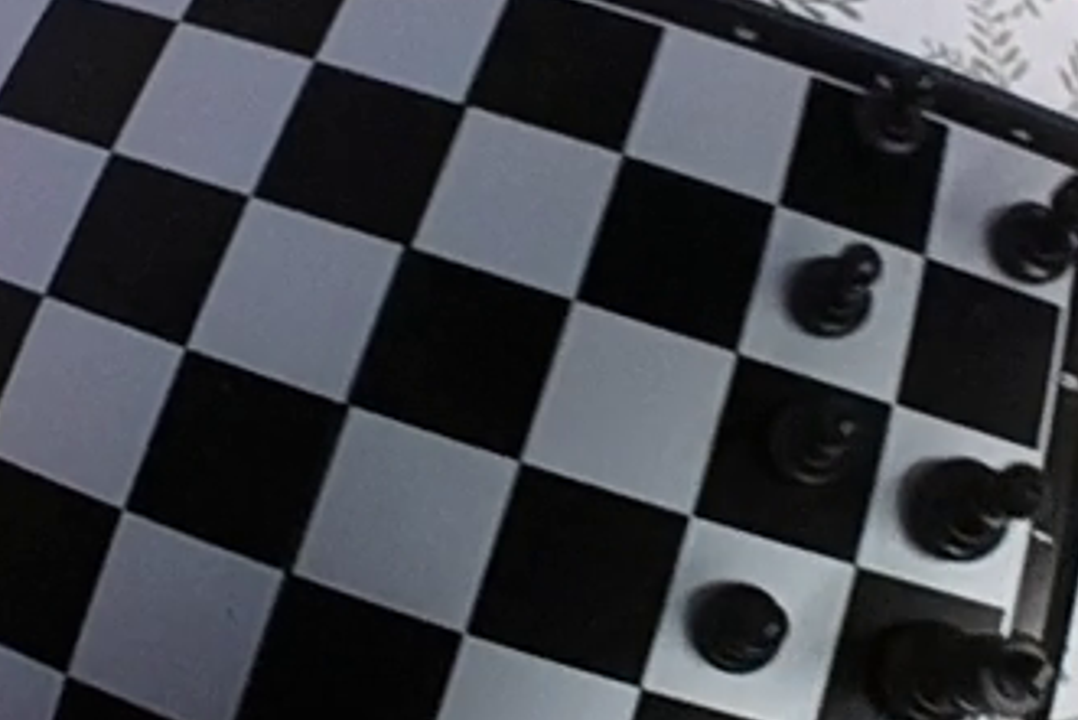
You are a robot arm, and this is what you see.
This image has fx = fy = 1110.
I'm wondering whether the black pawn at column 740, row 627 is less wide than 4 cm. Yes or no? Yes.
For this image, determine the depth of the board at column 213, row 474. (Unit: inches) Approximately 7.3 in.
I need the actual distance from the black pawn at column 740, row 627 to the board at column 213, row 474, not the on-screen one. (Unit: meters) Approximately 0.096 m.
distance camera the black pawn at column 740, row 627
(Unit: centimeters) Approximately 18.5 cm.
